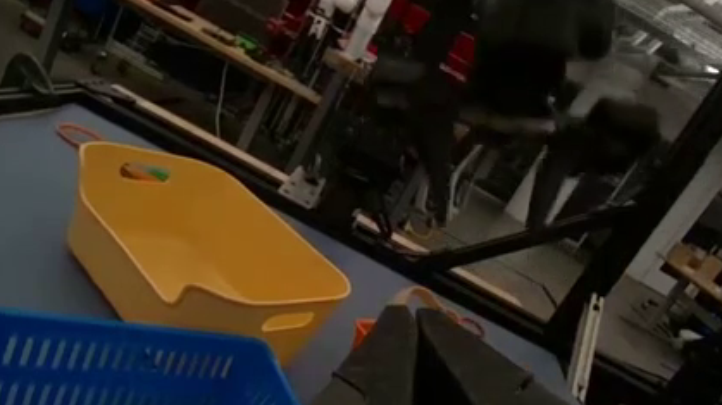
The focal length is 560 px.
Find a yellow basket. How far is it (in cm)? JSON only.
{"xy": [197, 261], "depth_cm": 50.6}
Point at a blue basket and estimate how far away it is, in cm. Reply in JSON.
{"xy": [78, 383], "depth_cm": 29.0}
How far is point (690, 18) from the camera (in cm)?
418.9
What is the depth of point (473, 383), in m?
0.07
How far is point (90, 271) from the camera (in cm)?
39.8
